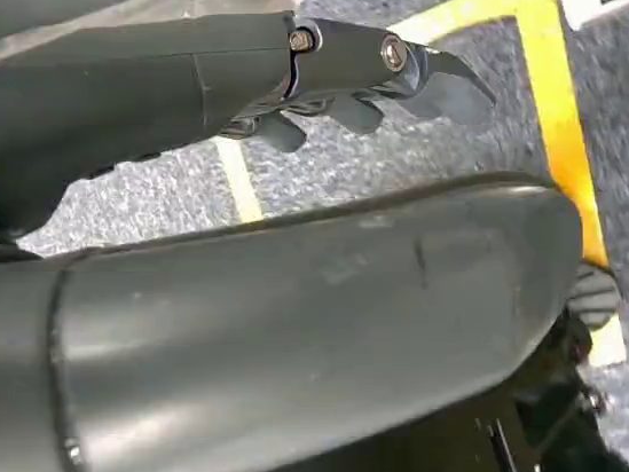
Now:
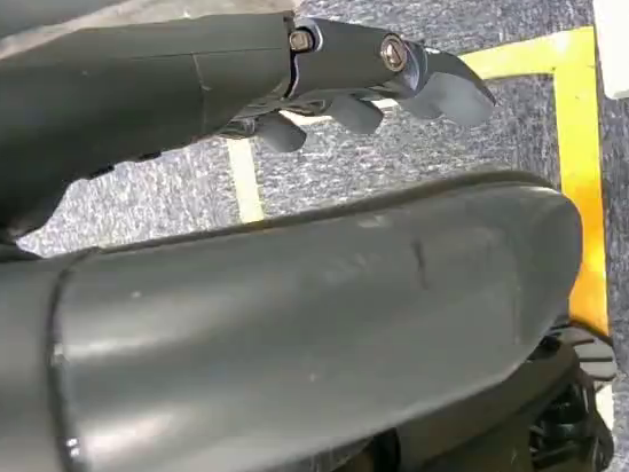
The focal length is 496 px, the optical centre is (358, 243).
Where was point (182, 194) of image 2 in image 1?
[179, 194]
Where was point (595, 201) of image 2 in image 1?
[575, 133]
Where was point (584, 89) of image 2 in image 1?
[549, 25]
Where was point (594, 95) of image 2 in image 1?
[559, 30]
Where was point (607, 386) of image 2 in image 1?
[614, 317]
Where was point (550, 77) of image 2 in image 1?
[513, 18]
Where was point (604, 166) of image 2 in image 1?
[579, 99]
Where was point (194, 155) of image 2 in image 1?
[184, 154]
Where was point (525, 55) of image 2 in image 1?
[485, 1]
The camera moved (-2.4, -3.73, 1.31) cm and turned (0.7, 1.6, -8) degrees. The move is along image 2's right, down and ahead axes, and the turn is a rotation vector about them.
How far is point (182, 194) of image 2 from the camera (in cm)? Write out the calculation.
Same point in image 1: (179, 194)
Lens distortion: small
With the camera's turn undone = (179, 194) rotated by (-0.7, -1.6, 8) degrees = (172, 174)
Disparity in y = 174 - 194 = -20 px
Pixels from centre = 174 - 243 = -69 px
Depth = (focal length · move down - pixels from centre · move ahead) / disparity = (496 · (-3.73) - (-69) · 1.31) / (-20) = (-1850.08 - (-90.39)) / (-20) = -1759.69 / (-20) = 88.0 cm
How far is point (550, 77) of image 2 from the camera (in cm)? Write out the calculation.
Same point in image 1: (513, 18)
Lens distortion: small
With the camera's turn undone = (513, 18) rotated by (-0.7, -1.6, 8) degrees = (526, 50)
Disparity in y = 50 - 77 = -27 px
Pixels from centre = 50 - 243 = -193 px
Depth = (focal length · move down - pixels from centre · move ahead) / disparity = (496 · (-3.73) - (-193) · 1.31) / (-27) = (-1850.08 - (-252.83)) / (-27) = -1597.25 / (-27) = 59.2 cm
